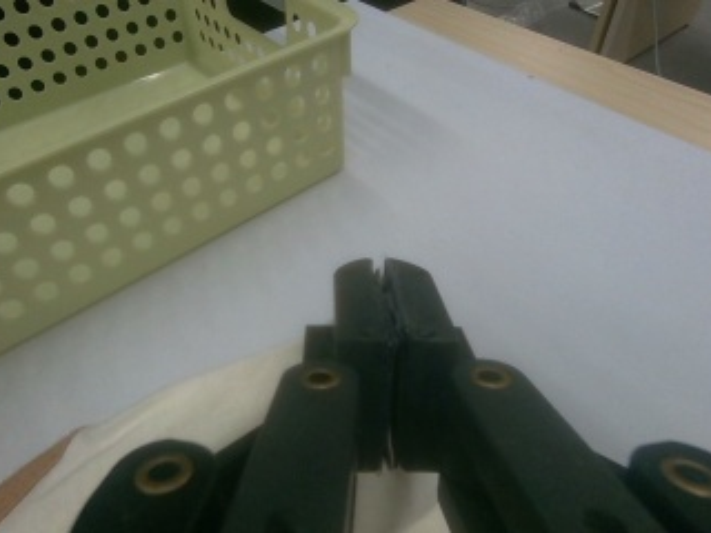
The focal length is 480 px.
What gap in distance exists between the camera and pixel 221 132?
208mm

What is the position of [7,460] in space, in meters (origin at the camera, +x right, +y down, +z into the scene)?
(-0.132, 0.074, 0.175)

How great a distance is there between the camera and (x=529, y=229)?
0.242m

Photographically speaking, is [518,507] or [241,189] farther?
[241,189]

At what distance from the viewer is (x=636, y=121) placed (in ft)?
1.084

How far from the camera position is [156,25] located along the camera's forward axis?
0.348 meters

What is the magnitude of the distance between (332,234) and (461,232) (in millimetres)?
64

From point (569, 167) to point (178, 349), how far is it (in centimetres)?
22.6

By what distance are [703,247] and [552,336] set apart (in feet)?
0.305

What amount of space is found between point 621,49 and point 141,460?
1.883 m

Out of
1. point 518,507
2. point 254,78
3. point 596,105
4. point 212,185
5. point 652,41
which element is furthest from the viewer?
point 652,41

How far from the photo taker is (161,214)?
21.4 cm

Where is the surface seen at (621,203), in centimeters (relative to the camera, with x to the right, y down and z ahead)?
(13.5, -3.2, 25.2)

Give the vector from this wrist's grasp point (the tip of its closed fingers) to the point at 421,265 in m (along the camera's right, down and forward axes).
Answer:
(0.027, -0.009, 0.117)

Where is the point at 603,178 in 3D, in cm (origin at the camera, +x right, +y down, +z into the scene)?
(13.3, -4.7, 26.4)

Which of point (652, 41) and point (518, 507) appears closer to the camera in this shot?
point (518, 507)

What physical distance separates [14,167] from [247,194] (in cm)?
10.3

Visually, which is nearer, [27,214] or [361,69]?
[27,214]

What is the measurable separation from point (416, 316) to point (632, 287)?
17.0 cm

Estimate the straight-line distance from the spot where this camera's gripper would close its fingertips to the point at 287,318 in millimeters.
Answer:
106

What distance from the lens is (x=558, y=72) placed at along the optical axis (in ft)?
1.231

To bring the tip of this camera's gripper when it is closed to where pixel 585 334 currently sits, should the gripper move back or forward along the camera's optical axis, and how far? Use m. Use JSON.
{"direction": "forward", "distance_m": 0.089}

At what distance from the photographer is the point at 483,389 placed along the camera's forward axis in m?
0.070

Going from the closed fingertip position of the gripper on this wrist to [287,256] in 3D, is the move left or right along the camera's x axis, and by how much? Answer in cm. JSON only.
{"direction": "left", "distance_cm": 3.8}

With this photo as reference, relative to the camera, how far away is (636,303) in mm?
210

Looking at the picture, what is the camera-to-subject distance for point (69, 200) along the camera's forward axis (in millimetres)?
182

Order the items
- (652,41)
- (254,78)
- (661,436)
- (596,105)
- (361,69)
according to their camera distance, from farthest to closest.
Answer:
(652,41) > (361,69) > (596,105) > (254,78) > (661,436)
